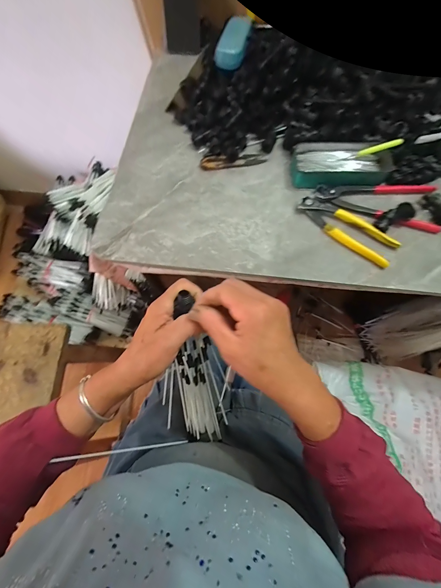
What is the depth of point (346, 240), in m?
0.384
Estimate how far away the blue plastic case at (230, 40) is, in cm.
46.0
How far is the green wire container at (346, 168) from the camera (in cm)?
41.8
